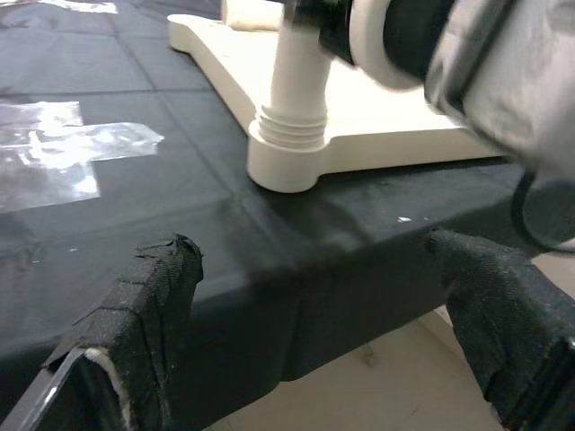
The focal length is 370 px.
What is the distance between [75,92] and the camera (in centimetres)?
34.7

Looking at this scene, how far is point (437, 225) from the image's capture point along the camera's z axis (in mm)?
258

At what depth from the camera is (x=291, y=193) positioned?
0.262 m

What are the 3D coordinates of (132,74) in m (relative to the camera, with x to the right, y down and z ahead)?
(-0.173, -0.157, 0.403)

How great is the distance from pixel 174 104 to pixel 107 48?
188 millimetres

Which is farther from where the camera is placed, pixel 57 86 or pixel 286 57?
pixel 57 86

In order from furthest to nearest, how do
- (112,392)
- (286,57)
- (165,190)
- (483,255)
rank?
(165,190) > (286,57) > (483,255) > (112,392)

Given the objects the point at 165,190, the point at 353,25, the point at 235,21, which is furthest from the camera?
the point at 235,21

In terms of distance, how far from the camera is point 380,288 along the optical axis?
0.791 feet

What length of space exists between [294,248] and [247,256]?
0.029 metres

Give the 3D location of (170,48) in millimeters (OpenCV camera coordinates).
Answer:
(-161, -228, 495)

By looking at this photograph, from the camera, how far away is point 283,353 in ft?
0.730

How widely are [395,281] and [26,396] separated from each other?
222 mm

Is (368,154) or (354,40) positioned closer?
(354,40)

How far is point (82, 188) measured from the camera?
0.234 m

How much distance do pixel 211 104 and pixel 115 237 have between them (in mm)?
206

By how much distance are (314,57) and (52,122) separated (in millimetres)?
226

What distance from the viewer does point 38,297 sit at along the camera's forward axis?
0.167 meters

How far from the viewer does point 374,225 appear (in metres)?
0.246

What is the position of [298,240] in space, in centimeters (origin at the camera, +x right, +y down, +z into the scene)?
(0.6, 1.6, 22.5)

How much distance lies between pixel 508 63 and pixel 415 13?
44mm

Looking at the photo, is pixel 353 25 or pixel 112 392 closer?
pixel 112 392

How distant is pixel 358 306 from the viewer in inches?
9.38
